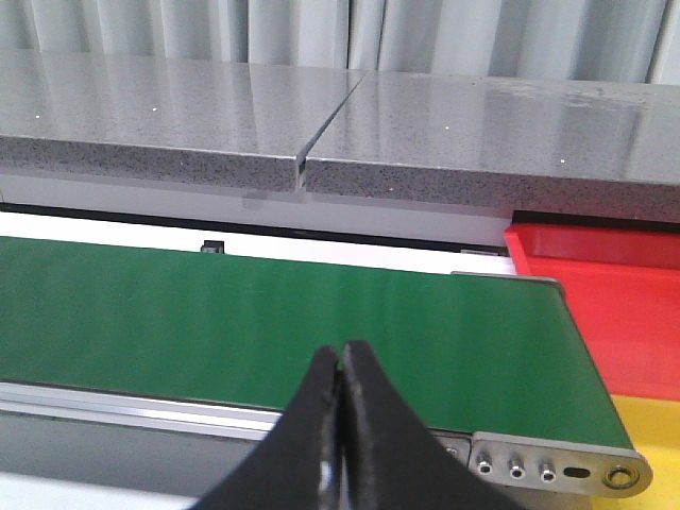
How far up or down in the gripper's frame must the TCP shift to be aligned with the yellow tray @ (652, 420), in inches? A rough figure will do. down: 6 inches
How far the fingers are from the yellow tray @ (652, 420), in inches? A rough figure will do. 11 inches
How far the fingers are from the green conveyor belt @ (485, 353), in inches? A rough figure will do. 8 inches
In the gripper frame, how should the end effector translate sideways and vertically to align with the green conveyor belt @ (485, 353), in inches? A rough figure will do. right: 3 inches, down: 4 inches
